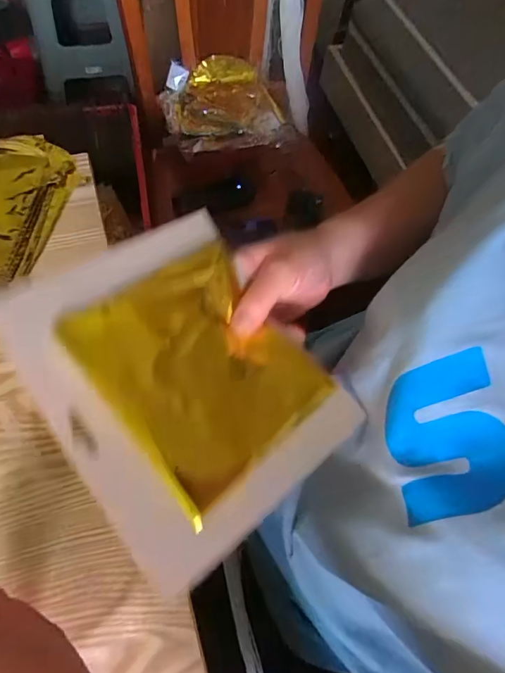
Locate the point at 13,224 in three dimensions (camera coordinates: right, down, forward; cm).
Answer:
(-23.8, -11.2, 40.2)

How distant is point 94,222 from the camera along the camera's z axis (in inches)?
15.81

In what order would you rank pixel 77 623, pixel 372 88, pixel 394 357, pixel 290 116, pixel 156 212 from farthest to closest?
pixel 372 88 → pixel 290 116 → pixel 156 212 → pixel 77 623 → pixel 394 357

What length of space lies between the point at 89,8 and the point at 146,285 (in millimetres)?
1947

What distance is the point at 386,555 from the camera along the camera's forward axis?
9.69 inches

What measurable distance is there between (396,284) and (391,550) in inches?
6.28

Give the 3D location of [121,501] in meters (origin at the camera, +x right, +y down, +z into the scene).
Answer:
(-0.069, 0.086, 0.217)

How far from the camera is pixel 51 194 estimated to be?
1.372ft

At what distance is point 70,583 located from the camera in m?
0.276

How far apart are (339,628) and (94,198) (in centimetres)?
45.0

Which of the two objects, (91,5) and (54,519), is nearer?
(54,519)

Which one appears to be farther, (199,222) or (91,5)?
(91,5)

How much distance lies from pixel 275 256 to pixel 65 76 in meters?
1.817

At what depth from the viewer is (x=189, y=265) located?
297 mm

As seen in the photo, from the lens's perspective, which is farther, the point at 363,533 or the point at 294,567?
the point at 294,567

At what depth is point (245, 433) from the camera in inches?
9.48

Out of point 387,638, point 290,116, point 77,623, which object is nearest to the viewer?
point 77,623

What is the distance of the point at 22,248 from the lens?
38.3 centimetres

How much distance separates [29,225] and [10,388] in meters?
0.173

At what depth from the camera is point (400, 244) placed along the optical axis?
15.29 inches

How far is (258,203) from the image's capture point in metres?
0.933

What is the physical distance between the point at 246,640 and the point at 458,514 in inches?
14.33

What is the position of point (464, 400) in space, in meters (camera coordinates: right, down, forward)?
(0.104, 0.032, 0.212)
